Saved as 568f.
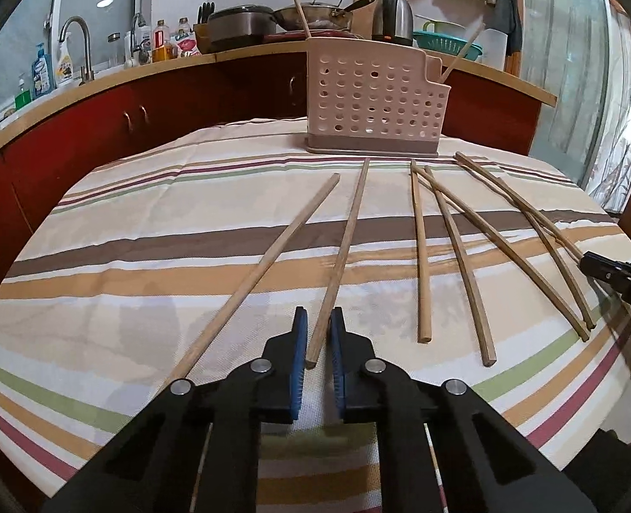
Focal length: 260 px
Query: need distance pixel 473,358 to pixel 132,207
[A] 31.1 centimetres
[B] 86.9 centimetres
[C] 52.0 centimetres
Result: A
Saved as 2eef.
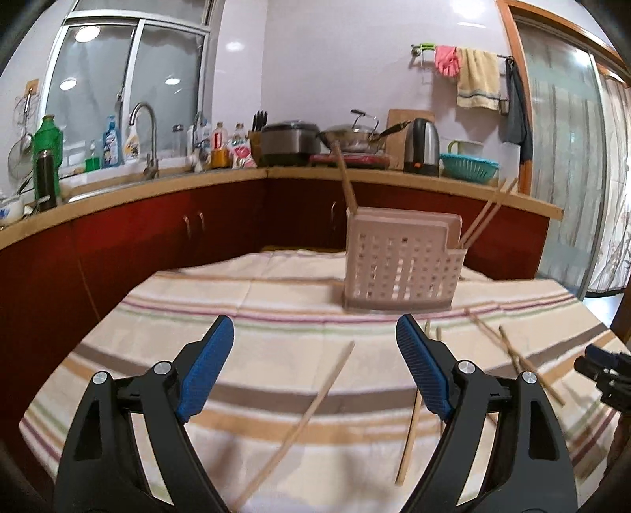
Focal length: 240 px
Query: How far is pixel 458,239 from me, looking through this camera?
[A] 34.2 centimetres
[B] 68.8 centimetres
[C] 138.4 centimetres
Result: A
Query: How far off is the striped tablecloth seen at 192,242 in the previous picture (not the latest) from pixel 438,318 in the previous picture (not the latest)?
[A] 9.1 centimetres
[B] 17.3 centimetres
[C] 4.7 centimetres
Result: B
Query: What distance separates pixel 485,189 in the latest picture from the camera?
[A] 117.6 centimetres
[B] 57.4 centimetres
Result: B
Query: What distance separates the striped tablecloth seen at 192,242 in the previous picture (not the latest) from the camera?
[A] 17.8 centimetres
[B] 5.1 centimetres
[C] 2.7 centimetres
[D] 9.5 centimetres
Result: A
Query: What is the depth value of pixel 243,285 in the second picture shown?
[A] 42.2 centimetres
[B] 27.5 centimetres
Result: A
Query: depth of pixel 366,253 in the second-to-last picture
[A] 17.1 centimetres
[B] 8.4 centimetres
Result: A
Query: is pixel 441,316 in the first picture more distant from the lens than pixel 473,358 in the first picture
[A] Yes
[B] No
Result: A
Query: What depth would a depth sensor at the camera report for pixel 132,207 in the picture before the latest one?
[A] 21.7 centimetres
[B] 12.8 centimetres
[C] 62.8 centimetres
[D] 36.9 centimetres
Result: A
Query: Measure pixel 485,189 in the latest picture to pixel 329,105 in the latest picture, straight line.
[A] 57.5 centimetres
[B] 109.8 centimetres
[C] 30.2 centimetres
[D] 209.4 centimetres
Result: B
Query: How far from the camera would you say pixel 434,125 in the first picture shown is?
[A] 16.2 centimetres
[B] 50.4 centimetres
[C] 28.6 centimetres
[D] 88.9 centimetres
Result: C
